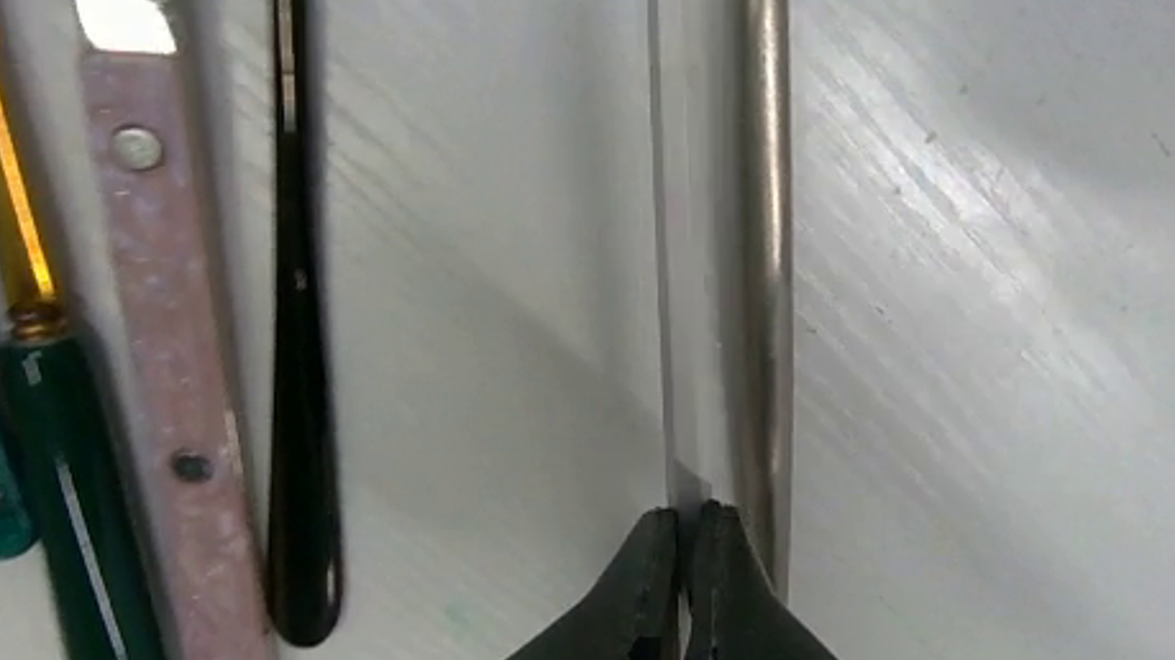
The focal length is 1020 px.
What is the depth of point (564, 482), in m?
0.166
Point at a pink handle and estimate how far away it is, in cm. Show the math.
Pixel: (188, 441)
Edge pixels: (138, 385), (226, 371)
Size in the image = √((226 − 138)² + (385 − 371)²) = 89 px
True size ≈ 1.2 cm
Depth = focal length × true size ÷ size in the image = 1020 × 1.2 ÷ 89 = 13.8 cm
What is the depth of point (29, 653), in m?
0.163
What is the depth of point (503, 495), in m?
0.165
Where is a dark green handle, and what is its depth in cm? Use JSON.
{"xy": [72, 482], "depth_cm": 14.5}
